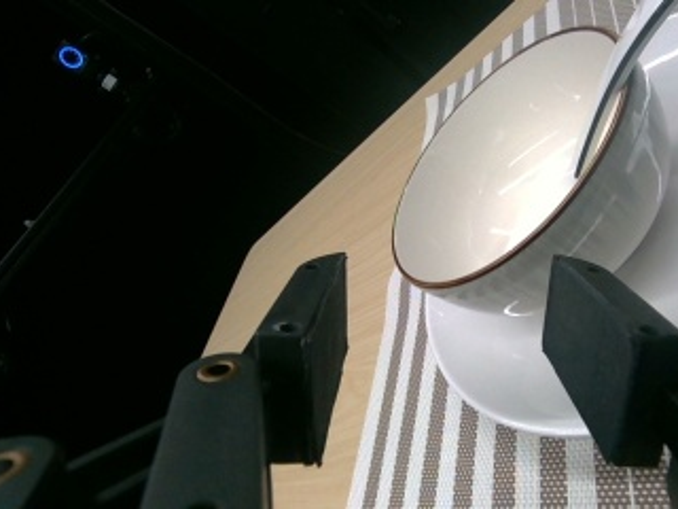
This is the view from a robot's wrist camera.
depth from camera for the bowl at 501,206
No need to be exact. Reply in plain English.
The distance between the lens and the bowl at 501,206 is 9 inches.
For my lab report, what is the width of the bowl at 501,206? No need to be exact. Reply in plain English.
From the image, the width of the bowl at 501,206 is estimated at 4 inches.
